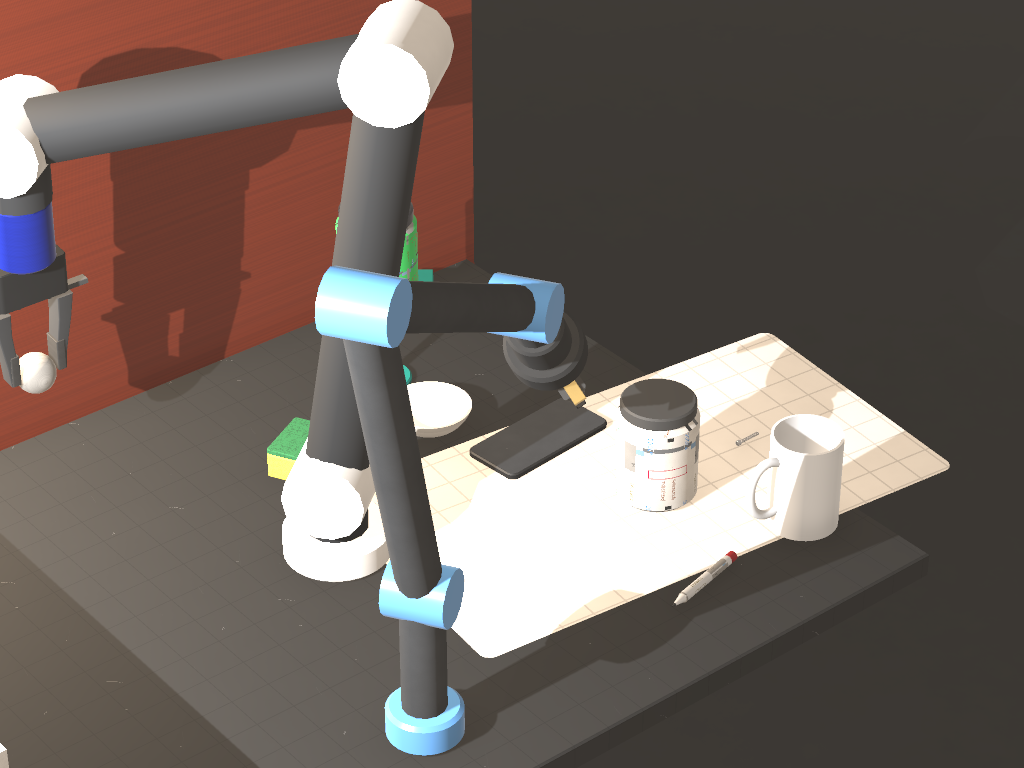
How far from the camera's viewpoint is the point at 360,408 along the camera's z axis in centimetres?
230.3

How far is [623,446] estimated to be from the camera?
9.442ft

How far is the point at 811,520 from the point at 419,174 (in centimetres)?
68.8

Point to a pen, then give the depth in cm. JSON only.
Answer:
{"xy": [706, 578], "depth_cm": 279.5}

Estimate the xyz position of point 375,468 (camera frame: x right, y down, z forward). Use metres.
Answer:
(-0.117, 0.073, 2.360)

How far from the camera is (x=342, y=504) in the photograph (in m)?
2.76

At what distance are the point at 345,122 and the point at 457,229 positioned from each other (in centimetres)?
25.4

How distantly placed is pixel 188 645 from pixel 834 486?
2.237 feet

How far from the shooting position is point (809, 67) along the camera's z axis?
5.36m

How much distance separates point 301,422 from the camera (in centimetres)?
298.5

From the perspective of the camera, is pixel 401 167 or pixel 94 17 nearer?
pixel 401 167

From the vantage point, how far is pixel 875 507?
13.576 feet

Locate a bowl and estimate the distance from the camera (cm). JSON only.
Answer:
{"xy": [438, 407], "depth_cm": 306.3}

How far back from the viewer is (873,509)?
4.13 metres

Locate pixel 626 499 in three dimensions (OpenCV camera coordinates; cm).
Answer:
(12.1, 12.2, 290.8)

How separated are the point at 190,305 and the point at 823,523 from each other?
761mm

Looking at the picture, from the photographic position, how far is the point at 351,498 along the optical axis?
2.75 meters

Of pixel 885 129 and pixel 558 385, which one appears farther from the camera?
pixel 885 129

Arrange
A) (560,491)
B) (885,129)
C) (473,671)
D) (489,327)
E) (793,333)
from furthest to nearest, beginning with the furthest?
(885,129), (793,333), (560,491), (473,671), (489,327)
